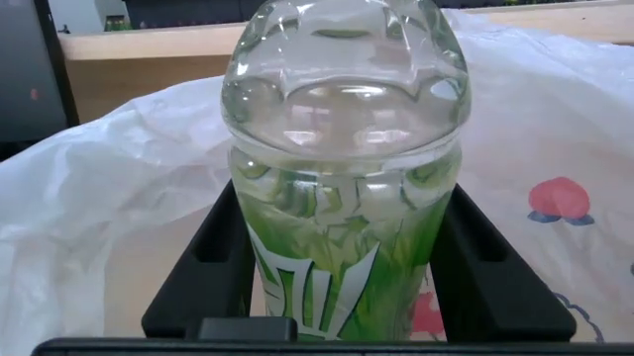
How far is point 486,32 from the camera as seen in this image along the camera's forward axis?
0.497 feet

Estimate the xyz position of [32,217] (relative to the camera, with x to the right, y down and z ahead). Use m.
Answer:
(-0.113, 0.015, 0.128)

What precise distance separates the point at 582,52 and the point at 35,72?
0.377m

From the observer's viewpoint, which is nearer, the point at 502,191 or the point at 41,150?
the point at 41,150

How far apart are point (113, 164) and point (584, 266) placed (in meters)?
0.257

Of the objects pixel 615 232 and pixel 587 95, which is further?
pixel 615 232

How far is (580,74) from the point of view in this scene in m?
0.137

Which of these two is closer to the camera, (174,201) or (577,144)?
(577,144)

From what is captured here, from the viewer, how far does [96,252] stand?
157 millimetres

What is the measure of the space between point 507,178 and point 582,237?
0.053m

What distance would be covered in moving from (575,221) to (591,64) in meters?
0.087

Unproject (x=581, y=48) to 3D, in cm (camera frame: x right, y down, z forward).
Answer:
(11.7, -5.7, 14.0)

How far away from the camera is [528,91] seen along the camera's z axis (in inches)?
5.54

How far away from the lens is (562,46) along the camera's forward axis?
0.465ft

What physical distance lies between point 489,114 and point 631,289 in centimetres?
12.1

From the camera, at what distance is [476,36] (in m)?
0.151

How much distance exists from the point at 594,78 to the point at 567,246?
0.322ft

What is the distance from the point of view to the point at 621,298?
0.566ft

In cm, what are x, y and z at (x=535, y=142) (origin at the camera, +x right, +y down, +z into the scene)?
(10.7, -1.8, 15.6)

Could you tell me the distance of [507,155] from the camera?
167 millimetres

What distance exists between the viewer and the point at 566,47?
141 mm
